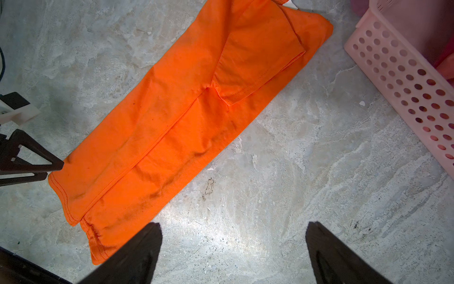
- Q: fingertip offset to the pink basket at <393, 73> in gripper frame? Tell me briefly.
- Shift 216 mm right, 67 mm up and 167 mm forward.
